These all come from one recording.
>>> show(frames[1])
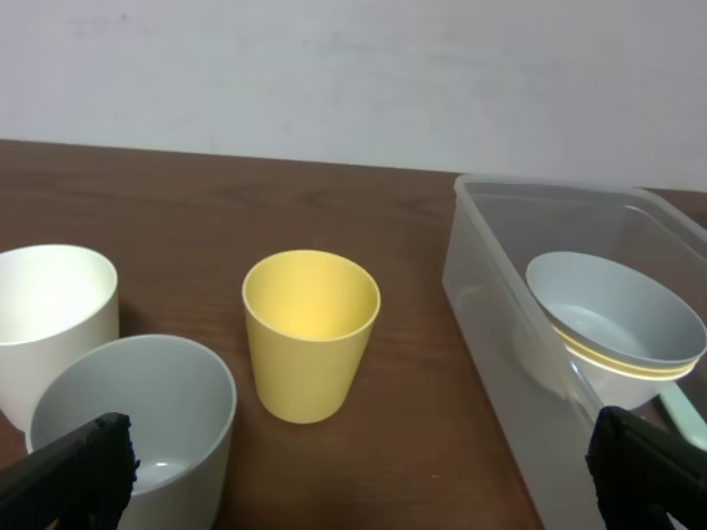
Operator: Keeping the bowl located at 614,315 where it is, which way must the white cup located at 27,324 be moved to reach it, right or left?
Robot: Right
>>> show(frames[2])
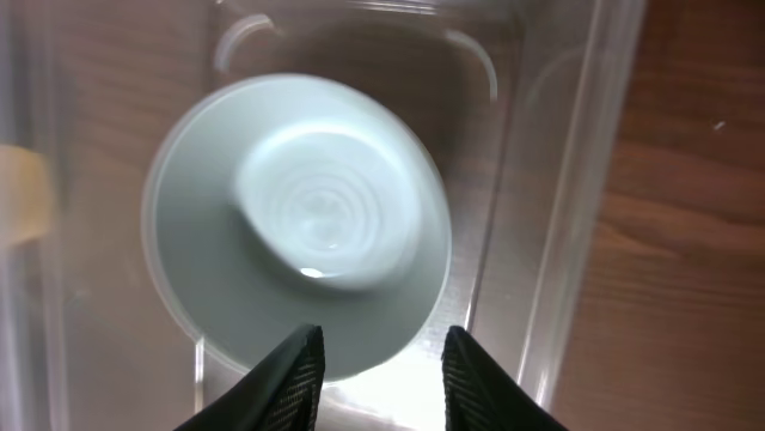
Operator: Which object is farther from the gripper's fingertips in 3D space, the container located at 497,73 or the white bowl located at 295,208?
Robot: The container
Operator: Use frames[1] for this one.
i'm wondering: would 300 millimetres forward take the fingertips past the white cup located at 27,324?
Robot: Yes
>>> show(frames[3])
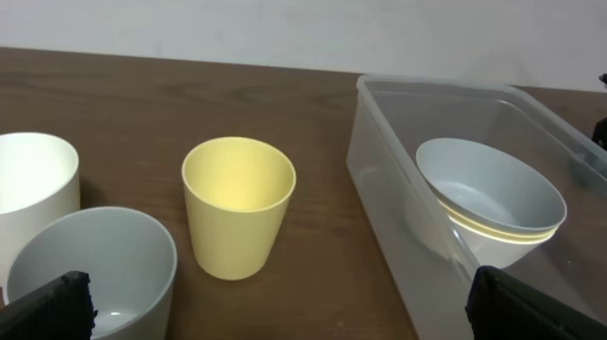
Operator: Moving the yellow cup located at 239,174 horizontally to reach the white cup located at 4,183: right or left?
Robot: Left
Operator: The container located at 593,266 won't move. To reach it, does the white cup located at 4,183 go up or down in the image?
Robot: Down
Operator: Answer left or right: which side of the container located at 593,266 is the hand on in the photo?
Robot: Left
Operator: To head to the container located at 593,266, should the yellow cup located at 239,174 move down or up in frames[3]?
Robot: Down
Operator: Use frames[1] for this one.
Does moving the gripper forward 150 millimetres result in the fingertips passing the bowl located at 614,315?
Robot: No
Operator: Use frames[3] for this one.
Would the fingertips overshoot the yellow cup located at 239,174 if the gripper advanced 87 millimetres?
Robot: No
